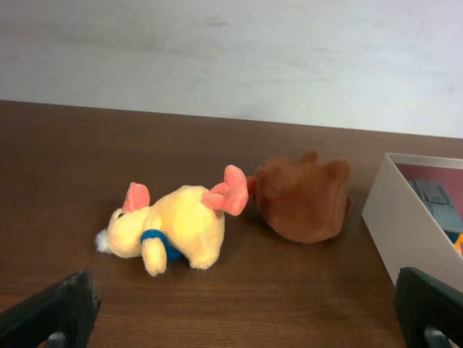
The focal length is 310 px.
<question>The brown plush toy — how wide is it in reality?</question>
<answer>9.6 centimetres.</answer>
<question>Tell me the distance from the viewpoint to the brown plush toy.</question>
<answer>32.7 centimetres.</answer>
